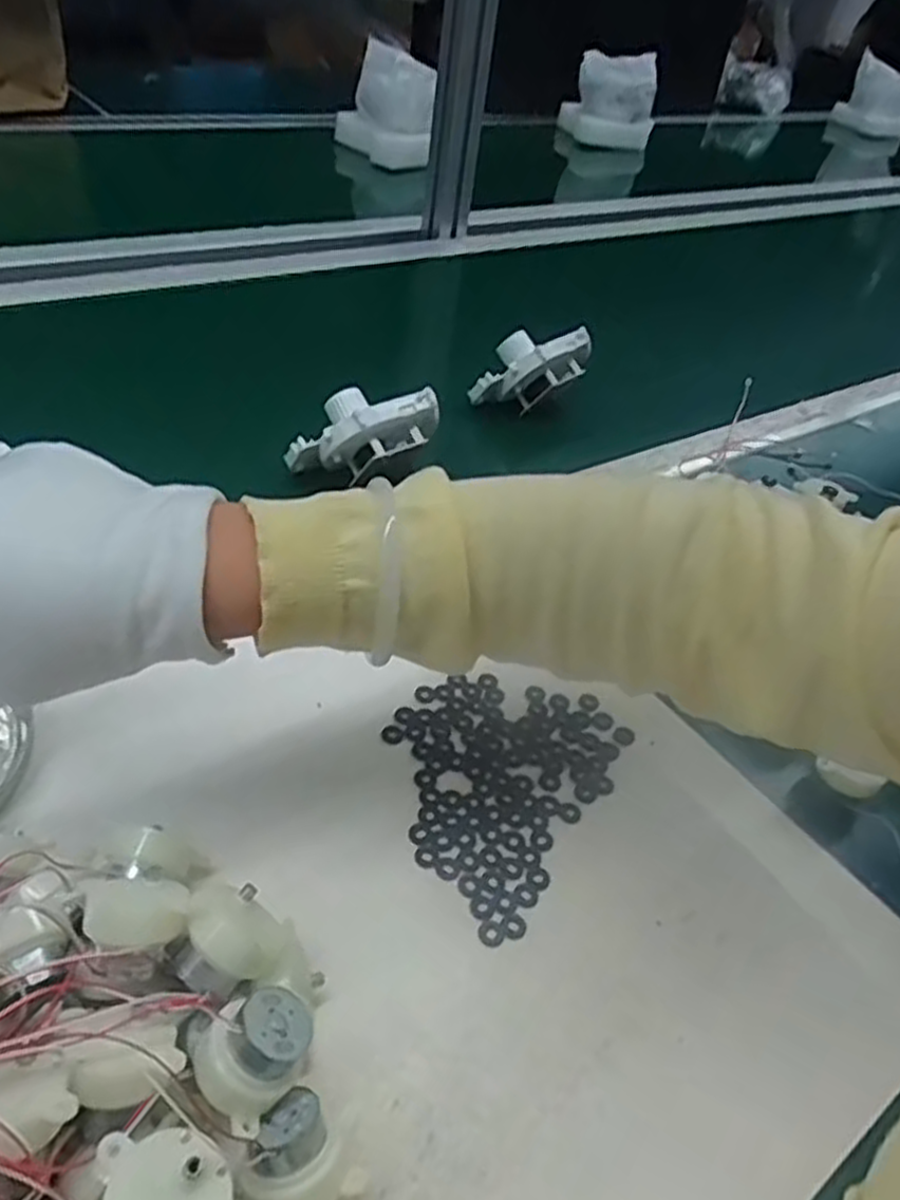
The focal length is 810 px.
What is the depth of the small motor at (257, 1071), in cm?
26.0
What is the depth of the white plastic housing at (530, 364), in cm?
64.9
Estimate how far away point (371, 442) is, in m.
0.519
